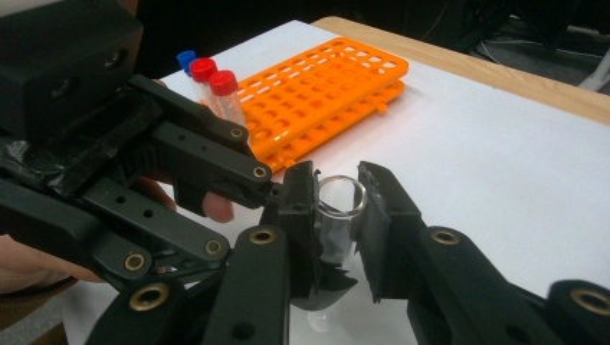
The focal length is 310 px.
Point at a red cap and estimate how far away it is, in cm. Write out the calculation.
Location: (223, 82)
Opposite edges: (209, 83), (236, 83)
Apparent size = 236 - 209 = 27 px
Real size ≈ 2.0 cm
Distance from the camera = focal length * real size / apparent size = 310 * 2.0 / 27 = 23.0 cm
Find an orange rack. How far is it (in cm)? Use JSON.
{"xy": [312, 95], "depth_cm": 33.6}
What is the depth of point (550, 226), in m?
0.251
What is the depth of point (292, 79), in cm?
36.5
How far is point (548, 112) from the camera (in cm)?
34.5
